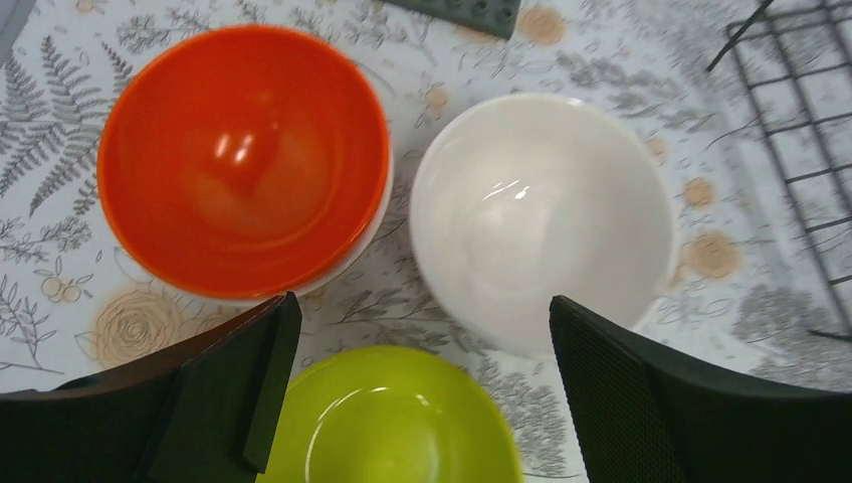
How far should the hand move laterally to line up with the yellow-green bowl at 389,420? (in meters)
Left 0.016 meters.
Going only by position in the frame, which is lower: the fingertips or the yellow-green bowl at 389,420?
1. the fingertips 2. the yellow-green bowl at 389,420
2. the yellow-green bowl at 389,420
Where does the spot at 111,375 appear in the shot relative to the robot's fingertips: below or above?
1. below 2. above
1. below
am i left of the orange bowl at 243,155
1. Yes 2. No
2. No
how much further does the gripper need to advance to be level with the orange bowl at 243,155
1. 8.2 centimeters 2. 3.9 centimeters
1. 8.2 centimeters
